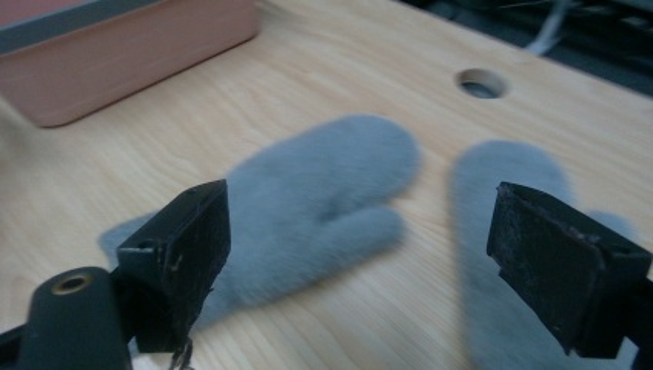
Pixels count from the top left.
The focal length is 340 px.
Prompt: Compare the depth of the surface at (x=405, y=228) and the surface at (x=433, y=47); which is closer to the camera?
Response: The surface at (x=405, y=228).

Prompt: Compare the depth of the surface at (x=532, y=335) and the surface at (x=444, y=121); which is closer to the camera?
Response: The surface at (x=532, y=335).

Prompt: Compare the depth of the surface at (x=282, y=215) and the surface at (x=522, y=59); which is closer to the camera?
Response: The surface at (x=282, y=215).

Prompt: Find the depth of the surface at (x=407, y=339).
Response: 19.2 cm.

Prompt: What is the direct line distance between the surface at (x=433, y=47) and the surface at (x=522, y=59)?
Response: 9.6 cm.

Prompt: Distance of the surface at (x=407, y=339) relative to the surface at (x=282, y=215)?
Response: 10.4 cm.

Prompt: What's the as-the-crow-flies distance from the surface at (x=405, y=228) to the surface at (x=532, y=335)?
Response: 9.6 cm.

